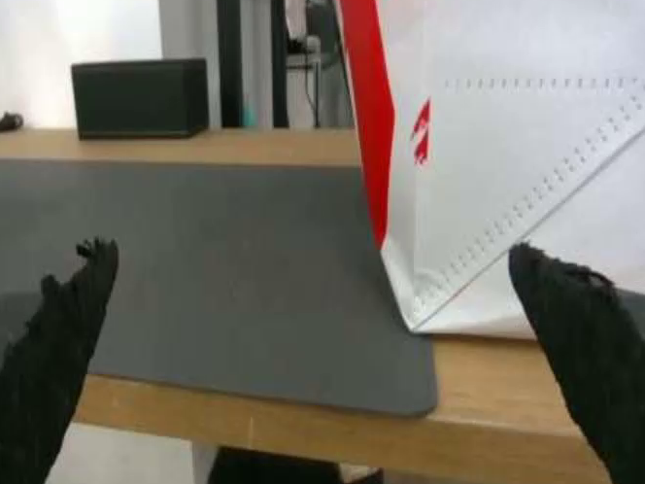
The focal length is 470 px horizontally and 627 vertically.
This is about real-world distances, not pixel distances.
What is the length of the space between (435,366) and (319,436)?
64 mm

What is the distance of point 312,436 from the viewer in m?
0.219

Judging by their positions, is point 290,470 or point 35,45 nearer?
point 35,45

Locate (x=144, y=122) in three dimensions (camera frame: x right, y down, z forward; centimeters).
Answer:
(-29.8, -15.0, 76.6)

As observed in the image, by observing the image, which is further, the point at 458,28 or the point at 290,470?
the point at 290,470

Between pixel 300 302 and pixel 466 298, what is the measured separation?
10.2 cm

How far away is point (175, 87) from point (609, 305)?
0.741 metres

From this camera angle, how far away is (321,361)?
24.5cm

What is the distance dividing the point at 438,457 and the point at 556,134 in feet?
0.398

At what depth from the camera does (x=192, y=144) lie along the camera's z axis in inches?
28.75

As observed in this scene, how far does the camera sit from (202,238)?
0.391 meters

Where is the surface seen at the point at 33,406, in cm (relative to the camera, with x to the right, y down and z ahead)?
(-5.5, 2.4, 8.4)

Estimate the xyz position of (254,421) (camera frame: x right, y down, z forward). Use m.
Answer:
(-0.032, 0.064, 0.222)

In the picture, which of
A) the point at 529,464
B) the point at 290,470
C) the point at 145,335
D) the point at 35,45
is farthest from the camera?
the point at 290,470

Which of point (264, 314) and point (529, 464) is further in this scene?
point (264, 314)

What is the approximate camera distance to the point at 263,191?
1.679ft

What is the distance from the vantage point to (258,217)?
1.449ft

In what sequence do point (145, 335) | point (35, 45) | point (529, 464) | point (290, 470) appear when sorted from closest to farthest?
point (529, 464)
point (145, 335)
point (35, 45)
point (290, 470)

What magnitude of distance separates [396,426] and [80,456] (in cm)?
120.5

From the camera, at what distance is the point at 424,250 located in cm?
24.5

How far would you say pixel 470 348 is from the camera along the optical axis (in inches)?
9.90

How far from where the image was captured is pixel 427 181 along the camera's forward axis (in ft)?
0.785
